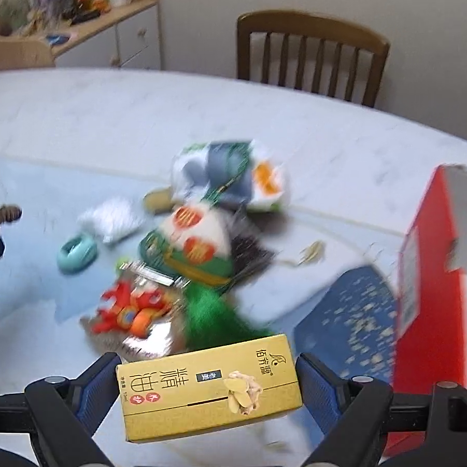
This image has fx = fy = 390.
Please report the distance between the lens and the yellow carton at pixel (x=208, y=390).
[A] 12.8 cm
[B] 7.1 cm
A
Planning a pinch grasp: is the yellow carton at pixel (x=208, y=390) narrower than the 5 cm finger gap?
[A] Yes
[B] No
A
